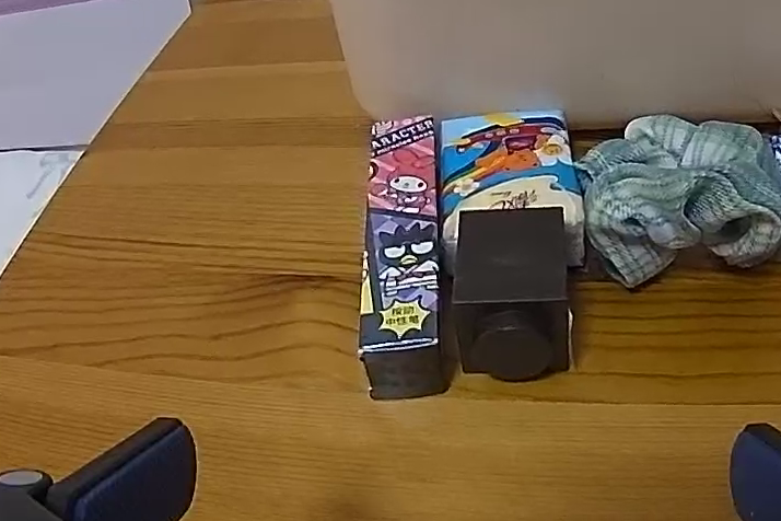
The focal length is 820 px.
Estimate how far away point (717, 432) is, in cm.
22.3
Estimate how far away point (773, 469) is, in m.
0.120
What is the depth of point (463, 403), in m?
0.240
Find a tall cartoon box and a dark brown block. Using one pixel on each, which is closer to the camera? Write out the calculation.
Tall cartoon box: at (403, 247), depth ≈ 25.8 cm
Dark brown block: at (512, 302), depth ≈ 22.6 cm
Comparison: 22.6 < 25.8
Answer: dark brown block
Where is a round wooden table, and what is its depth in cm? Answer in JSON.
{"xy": [685, 428], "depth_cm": 22.6}
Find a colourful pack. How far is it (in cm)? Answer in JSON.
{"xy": [510, 165], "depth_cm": 28.5}
